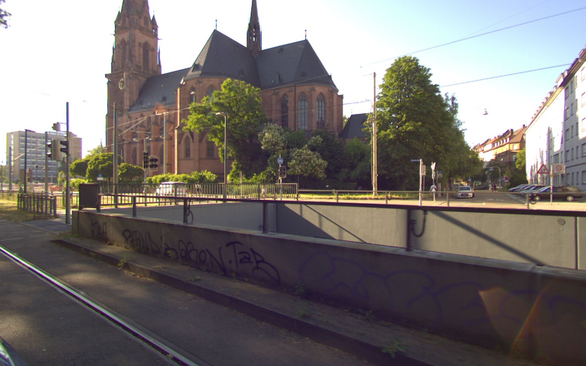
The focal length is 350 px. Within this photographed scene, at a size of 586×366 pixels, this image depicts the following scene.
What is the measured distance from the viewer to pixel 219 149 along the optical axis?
2081 inches

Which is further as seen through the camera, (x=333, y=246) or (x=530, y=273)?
(x=333, y=246)

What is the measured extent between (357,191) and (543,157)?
151 feet

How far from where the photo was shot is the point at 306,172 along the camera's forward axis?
41792 millimetres

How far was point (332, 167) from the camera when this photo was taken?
171 feet

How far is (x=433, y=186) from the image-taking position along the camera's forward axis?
39.0 metres

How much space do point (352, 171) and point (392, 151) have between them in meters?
14.2

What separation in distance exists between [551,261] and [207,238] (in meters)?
10.1

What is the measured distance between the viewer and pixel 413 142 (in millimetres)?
38173

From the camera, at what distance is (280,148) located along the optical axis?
45565mm

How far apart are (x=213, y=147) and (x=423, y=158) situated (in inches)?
1165

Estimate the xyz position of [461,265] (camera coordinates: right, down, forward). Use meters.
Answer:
(4.85, 2.32, 10.21)

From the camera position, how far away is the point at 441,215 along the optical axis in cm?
3031

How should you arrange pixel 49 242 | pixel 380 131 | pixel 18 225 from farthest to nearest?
pixel 380 131, pixel 18 225, pixel 49 242

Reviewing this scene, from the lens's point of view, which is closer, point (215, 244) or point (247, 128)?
point (215, 244)

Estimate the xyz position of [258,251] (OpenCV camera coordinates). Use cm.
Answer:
(-142, 272, 1427)

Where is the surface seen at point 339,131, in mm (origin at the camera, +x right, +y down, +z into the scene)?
(9647, -10486, 73076)

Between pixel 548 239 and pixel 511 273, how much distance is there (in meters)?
1.25

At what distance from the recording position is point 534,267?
9179 millimetres

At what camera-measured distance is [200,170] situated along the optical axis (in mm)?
61106

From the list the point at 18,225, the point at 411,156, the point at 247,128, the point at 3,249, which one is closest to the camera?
the point at 3,249

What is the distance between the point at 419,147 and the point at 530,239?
32205 mm

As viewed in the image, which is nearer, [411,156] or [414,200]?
[411,156]
